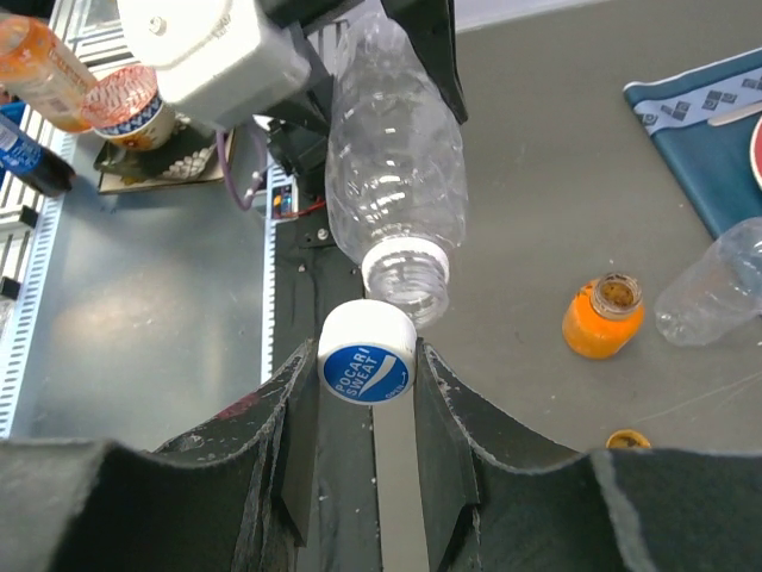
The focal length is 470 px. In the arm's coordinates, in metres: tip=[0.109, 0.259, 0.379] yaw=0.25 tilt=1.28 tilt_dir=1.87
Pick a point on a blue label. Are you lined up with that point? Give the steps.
Blue label: at (366, 374)
Spot straight below the gripper: (369, 353)
Error right in the image ≈ 0.002 m
Error up in the image ≈ -0.010 m
Image right, in the arm's axes = (cos(yaw), sin(yaw)) = (cos(0.25), sin(0.25)) = (0.969, 0.247)
Image up, in the arm's axes = (-sin(yaw), cos(yaw)) = (-0.247, 0.969)
Move = error right * image right + error up * image up = 0.002 * (0.969, 0.247) + (-0.010) * (-0.247, 0.969) = (0.004, -0.009) m
Goal = tip + move = (0.109, 0.259) + (0.004, -0.009) = (0.113, 0.250) m
Distance to move = sqrt(0.004^2 + (-0.009)^2) = 0.010 m
Lined up (within 0.02 m)? 0.010 < 0.02, so yes
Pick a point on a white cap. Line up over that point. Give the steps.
White cap: at (366, 348)
Spot straight below the gripper: (369, 353)
Error right in the image ≈ 0.004 m
Error up in the image ≈ -0.004 m
Image right, in the arm's axes = (cos(yaw), sin(yaw)) = (cos(0.25), sin(0.25)) = (0.969, 0.247)
Image up, in the arm's axes = (-sin(yaw), cos(yaw)) = (-0.247, 0.969)
Move = error right * image right + error up * image up = 0.004 * (0.969, 0.247) + (-0.004) * (-0.247, 0.969) = (0.005, -0.003) m
Goal = tip + move = (0.109, 0.259) + (0.005, -0.003) = (0.114, 0.256) m
Distance to move = sqrt(0.005^2 + (-0.003)^2) = 0.006 m
Lined up already (within 0.02 m)? 0.006 < 0.02, so yes
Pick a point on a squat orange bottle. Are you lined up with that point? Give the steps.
Squat orange bottle: at (604, 315)
Spot straight below the gripper: (369, 353)
Error right in the image ≈ 0.161 m
Error up in the image ≈ 0.101 m
Image right, in the arm's axes = (cos(yaw), sin(yaw)) = (cos(0.25), sin(0.25)) = (0.969, 0.247)
Image up, in the arm's axes = (-sin(yaw), cos(yaw)) = (-0.247, 0.969)
Move = error right * image right + error up * image up = 0.161 * (0.969, 0.247) + 0.101 * (-0.247, 0.969) = (0.131, 0.138) m
Goal = tip + move = (0.109, 0.259) + (0.131, 0.138) = (0.240, 0.397) m
Distance to move = sqrt(0.131^2 + 0.138^2) = 0.190 m
Lined up (within 0.02 m)? 0.190 >= 0.02, so no
